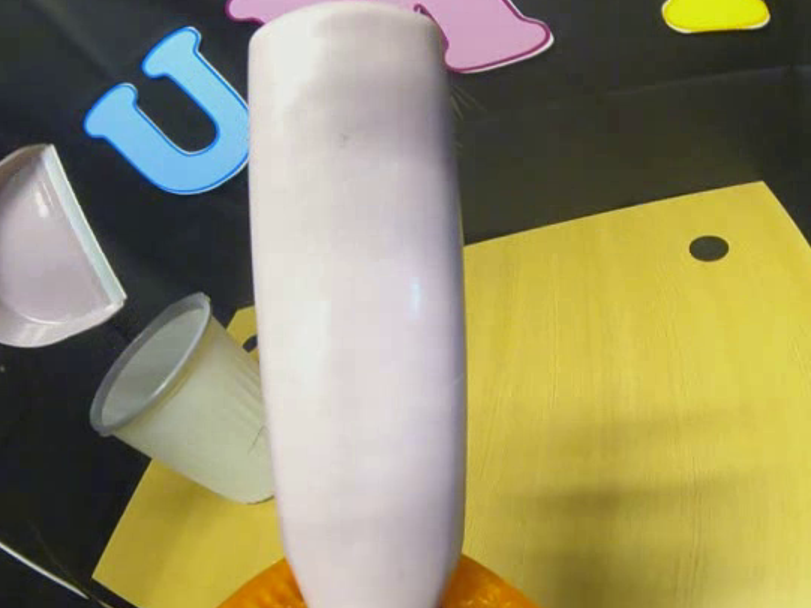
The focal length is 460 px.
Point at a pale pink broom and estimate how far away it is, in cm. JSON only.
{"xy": [363, 322], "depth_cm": 7.7}
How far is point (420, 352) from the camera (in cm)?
8.0
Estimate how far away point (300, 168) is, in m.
0.07
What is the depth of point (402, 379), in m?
0.08
